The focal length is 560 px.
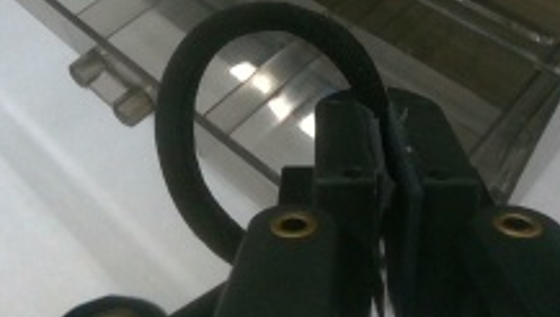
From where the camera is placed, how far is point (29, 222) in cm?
25.7

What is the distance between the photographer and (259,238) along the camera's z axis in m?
0.070

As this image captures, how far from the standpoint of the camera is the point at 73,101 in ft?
0.971

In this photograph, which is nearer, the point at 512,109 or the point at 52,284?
the point at 512,109

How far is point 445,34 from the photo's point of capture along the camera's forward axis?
0.187 meters

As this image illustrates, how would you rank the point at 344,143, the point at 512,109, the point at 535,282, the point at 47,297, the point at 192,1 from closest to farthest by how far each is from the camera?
the point at 535,282, the point at 344,143, the point at 512,109, the point at 47,297, the point at 192,1

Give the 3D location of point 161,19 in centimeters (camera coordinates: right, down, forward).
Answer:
(-6.9, -8.2, 32.7)

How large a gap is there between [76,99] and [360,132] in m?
0.239

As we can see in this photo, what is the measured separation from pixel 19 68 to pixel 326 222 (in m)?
0.287

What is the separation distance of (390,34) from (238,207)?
105 millimetres

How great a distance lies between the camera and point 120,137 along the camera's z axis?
0.920ft

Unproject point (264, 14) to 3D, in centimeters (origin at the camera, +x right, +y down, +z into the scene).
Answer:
(-0.3, -2.7, 10.5)

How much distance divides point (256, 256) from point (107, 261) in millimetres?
193

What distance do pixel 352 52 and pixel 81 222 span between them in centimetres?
18.7

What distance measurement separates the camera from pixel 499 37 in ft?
0.538

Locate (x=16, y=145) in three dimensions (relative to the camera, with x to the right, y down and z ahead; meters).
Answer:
(-0.128, -0.007, 0.282)

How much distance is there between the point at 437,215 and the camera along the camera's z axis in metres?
0.075

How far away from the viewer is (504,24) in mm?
166

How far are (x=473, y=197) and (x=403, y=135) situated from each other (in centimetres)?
1.9

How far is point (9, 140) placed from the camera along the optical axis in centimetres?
28.4

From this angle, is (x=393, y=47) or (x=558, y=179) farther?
(x=558, y=179)

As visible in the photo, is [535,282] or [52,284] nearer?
[535,282]

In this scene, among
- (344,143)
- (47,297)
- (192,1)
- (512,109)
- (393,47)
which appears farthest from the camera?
(192,1)
